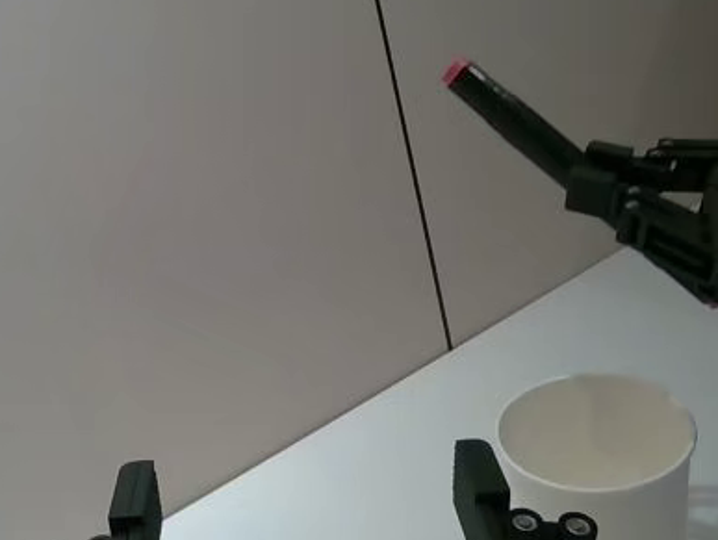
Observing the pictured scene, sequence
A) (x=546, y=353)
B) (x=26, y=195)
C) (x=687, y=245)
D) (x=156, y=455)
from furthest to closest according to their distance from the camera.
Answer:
1. (x=546, y=353)
2. (x=156, y=455)
3. (x=26, y=195)
4. (x=687, y=245)

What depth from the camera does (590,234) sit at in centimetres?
72.1

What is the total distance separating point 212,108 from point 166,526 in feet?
0.951

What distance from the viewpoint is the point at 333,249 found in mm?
556

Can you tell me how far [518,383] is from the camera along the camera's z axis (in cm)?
58.5

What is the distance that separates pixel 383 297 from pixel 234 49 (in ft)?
0.758

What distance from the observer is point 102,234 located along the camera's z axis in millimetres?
450

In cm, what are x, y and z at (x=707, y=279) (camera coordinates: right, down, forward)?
(12.3, 0.3, 27.4)

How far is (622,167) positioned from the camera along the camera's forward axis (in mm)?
306

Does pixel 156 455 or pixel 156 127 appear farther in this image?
pixel 156 455

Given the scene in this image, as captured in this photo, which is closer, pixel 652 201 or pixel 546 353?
pixel 652 201

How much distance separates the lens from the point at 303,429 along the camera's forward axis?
57.7 cm

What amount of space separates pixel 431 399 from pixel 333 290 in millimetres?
117

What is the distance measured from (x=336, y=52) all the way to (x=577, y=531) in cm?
41.8

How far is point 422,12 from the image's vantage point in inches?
21.74

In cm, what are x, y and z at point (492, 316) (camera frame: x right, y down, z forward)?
(11.7, 4.1, 67.1)

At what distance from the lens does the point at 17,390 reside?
441mm

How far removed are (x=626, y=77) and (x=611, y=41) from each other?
0.132 feet

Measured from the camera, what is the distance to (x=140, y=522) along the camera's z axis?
161 mm

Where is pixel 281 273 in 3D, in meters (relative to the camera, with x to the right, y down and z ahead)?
(-0.058, 0.003, 0.534)

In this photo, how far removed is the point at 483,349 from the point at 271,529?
0.798 ft

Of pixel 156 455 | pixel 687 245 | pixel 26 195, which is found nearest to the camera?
pixel 687 245
